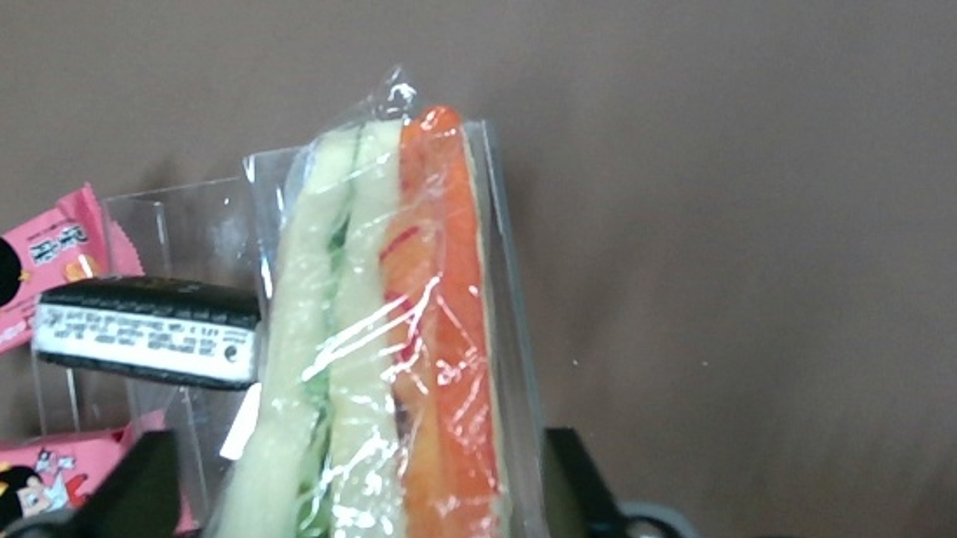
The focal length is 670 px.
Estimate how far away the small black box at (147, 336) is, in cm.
22.3
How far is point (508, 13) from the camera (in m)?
0.350
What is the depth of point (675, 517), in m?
0.338
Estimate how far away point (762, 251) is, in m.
0.336
